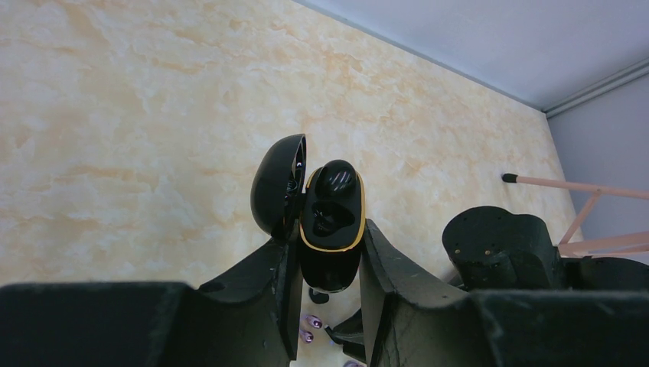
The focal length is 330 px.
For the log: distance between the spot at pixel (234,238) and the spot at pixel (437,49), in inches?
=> About 23.0 inches, straight-line.
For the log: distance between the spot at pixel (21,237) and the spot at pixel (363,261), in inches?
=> About 12.3 inches, straight-line.
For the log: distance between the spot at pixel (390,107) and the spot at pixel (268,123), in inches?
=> About 9.3 inches, straight-line.
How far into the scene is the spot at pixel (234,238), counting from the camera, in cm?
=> That's 35.8 centimeters.
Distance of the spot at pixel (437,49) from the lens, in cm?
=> Maybe 69.6 centimeters.
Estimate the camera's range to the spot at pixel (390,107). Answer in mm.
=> 566 millimeters from the camera.
